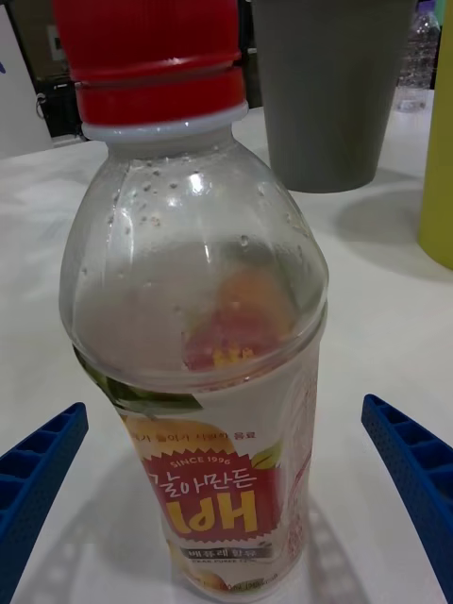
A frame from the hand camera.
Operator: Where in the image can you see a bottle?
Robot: <202, 310>
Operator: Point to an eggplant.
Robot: I don't see the eggplant anywhere in the frame.
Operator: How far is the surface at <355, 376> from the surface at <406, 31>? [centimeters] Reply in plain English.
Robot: The surface at <355, 376> and the surface at <406, 31> sit about 41.1 centimetres from each other.
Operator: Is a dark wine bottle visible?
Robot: no
